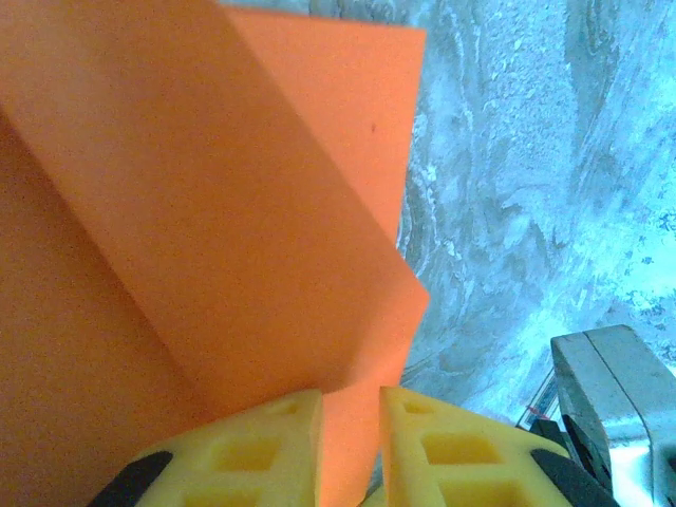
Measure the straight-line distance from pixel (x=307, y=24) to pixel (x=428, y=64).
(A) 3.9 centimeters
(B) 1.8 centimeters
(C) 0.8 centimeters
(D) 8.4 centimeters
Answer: (A) 3.9 centimeters
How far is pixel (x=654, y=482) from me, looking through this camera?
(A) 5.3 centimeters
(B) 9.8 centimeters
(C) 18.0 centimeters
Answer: (B) 9.8 centimeters
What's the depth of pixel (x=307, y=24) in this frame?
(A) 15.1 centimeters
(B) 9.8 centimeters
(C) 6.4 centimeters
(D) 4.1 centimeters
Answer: (C) 6.4 centimeters
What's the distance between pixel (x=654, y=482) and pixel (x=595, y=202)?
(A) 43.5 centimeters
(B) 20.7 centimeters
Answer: (B) 20.7 centimeters
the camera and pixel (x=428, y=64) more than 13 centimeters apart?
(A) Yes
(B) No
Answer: (B) No
